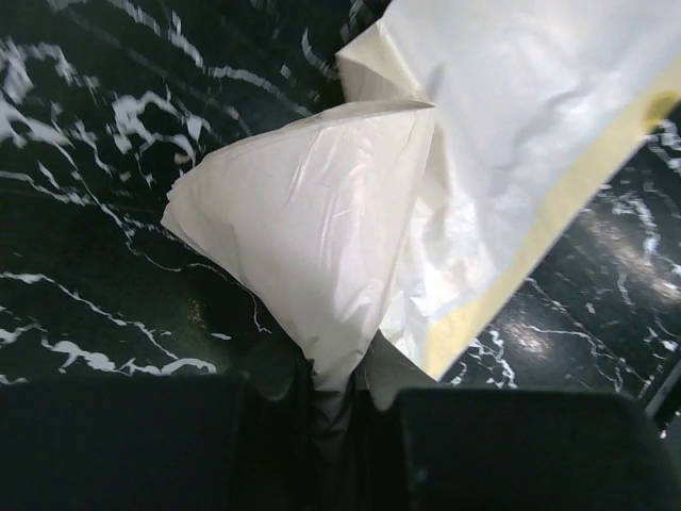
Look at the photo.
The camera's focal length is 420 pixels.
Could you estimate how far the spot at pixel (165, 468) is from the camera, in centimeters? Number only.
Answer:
3.4
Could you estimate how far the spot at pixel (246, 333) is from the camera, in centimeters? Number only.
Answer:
22.7
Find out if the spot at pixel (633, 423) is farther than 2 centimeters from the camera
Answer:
yep
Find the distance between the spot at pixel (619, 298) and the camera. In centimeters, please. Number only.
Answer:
29.1
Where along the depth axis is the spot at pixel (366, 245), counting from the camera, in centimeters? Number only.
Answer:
9.4
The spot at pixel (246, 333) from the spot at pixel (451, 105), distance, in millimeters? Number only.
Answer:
169
